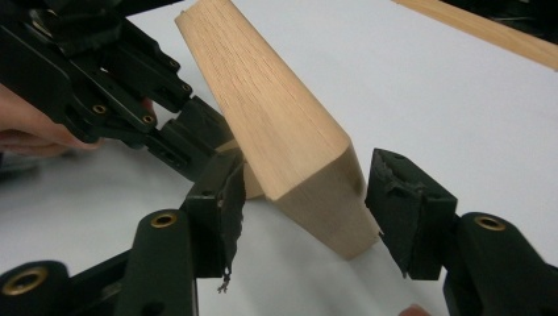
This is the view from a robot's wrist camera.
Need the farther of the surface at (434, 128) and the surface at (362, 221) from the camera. the surface at (434, 128)
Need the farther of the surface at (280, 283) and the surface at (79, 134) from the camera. the surface at (280, 283)
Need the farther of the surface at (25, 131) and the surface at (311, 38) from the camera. the surface at (311, 38)
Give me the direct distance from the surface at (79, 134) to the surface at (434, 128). 25.5 cm
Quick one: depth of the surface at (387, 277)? 17.0 cm
